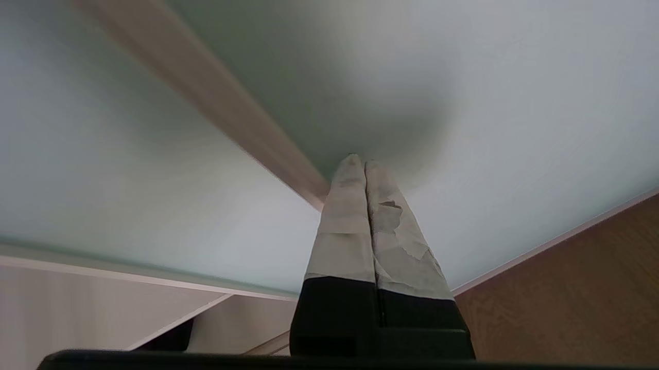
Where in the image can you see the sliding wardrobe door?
(489, 103)

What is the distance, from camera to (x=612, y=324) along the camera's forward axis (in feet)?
2.569

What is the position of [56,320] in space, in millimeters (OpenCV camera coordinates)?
(-454, 228, 536)

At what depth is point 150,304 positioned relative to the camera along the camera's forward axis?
49.4 centimetres

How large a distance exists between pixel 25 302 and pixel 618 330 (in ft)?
4.087

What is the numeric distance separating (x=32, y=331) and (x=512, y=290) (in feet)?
3.370

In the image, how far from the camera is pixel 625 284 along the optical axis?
808 mm

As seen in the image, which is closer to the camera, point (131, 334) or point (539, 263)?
point (131, 334)

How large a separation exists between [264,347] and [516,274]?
709 millimetres

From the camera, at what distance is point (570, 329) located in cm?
80.1

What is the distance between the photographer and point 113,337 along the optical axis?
494 mm

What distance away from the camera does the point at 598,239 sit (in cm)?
86.8

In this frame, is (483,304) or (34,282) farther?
(483,304)

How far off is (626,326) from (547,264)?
204mm

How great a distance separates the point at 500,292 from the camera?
86.7 cm

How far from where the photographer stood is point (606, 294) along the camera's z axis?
810mm

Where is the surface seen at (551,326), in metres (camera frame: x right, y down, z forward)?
(0.550, 0.357, 0.812)
